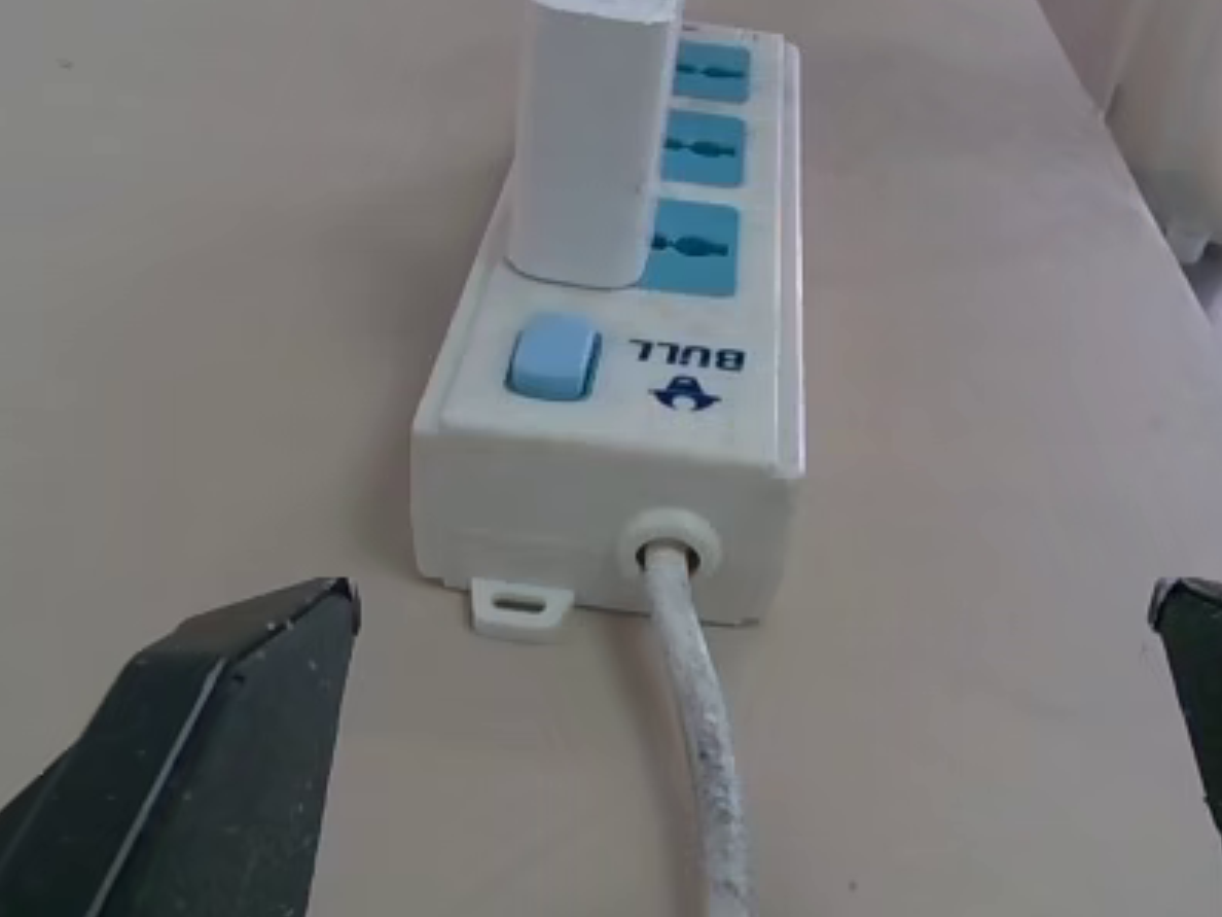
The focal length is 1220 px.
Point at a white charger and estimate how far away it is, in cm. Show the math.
Position in the image: (590, 112)
Opposite edges: (521, 101), (665, 118)
Size in pixels = √((665 - 521)² + (118 - 101)²) = 145 px
Actual size ≈ 2.2 cm
Depth = focal length · actual size / size in pixels = 1220 · 2.2 / 145 = 18.5 cm
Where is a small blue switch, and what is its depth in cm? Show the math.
Position in the image: (553, 353)
Opposite edges: (512, 346), (596, 367)
Size in pixels = √((596 - 512)² + (367 - 346)²) = 87 px
Actual size ≈ 1.3 cm
Depth = focal length · actual size / size in pixels = 1220 · 1.3 / 87 = 18.2 cm
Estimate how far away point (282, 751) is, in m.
0.084
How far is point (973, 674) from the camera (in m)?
0.191
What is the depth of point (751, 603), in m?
0.187
